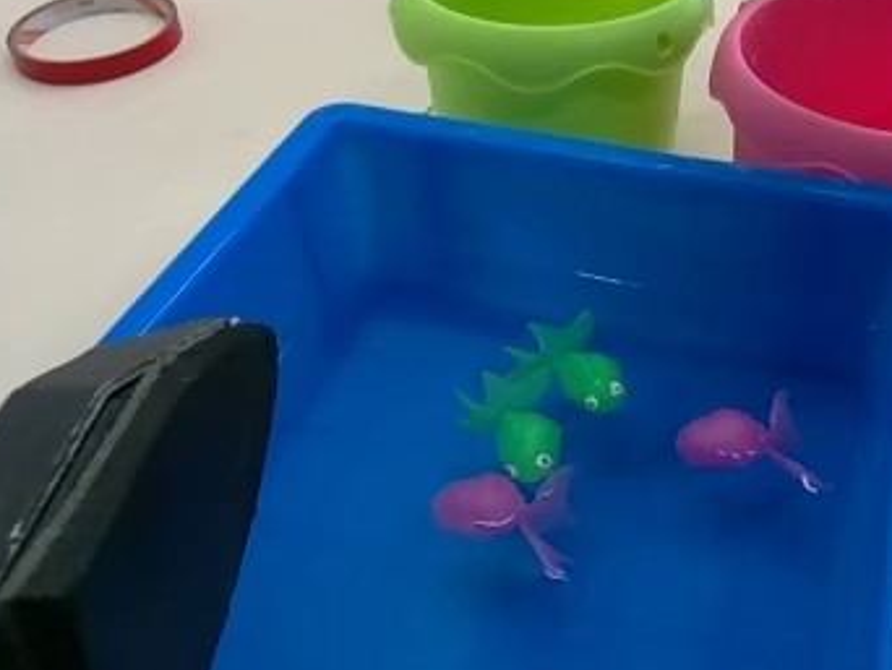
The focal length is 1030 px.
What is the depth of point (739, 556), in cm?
26.8
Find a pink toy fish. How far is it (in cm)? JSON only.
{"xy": [481, 504], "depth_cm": 27.2}
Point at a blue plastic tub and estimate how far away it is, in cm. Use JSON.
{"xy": [742, 619], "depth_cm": 25.4}
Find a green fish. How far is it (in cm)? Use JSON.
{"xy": [590, 379], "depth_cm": 30.5}
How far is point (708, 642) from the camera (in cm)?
24.9
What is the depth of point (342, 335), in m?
0.326
